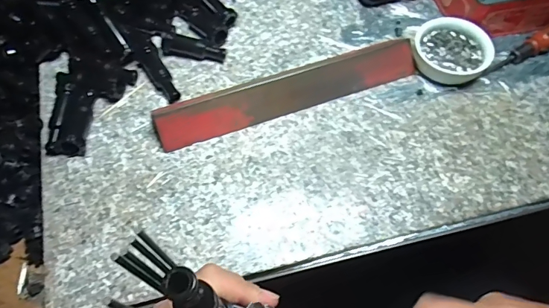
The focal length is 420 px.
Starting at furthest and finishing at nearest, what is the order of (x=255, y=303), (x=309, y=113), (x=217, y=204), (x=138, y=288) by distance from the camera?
1. (x=309, y=113)
2. (x=217, y=204)
3. (x=138, y=288)
4. (x=255, y=303)

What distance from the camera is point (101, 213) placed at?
34.7 centimetres

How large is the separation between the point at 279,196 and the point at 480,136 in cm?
20.0

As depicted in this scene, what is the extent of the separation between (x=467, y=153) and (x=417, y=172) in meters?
0.054

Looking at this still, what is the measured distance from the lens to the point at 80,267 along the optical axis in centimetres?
32.2

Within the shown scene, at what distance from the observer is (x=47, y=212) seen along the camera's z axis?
13.59 inches

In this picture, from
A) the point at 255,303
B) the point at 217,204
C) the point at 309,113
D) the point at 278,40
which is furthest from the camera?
the point at 278,40

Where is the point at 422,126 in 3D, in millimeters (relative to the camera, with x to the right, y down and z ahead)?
(139, -26, 410)

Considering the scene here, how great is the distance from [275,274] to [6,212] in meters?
0.237

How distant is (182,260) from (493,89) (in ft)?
1.125

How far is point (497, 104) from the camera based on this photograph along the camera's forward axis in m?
0.428

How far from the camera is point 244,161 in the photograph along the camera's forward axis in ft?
1.246

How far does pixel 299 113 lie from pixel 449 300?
21.9cm

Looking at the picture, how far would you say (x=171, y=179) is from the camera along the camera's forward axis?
1.200 feet

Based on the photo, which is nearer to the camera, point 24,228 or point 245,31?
point 24,228

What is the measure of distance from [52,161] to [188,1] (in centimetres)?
22.5

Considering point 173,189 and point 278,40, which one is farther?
point 278,40

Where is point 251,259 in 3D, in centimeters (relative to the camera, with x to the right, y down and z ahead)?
(-1.9, 8.4, 33.3)

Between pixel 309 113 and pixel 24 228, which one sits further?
pixel 309 113

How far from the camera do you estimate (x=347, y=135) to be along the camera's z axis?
40.0 cm

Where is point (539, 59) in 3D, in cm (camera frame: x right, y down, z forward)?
(27.4, -9.7, 45.9)

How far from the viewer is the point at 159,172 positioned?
36.9 centimetres

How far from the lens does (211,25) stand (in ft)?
1.433
